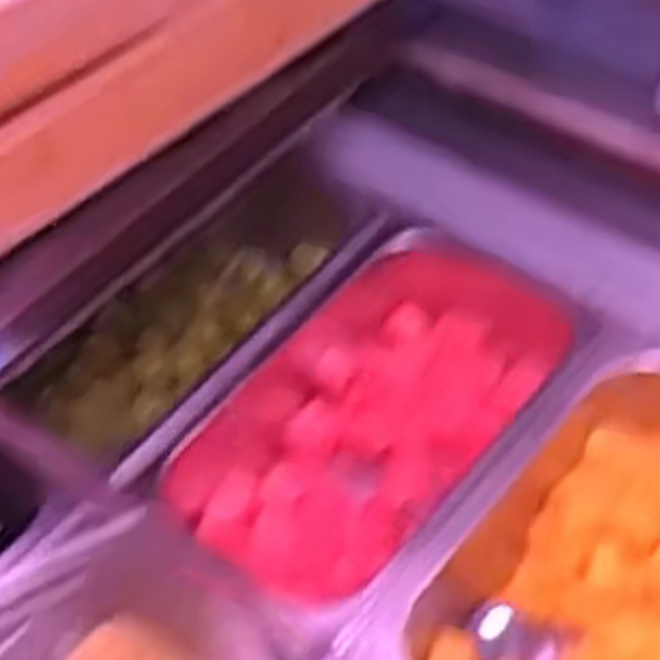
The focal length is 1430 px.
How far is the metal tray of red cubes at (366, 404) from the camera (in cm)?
83.1
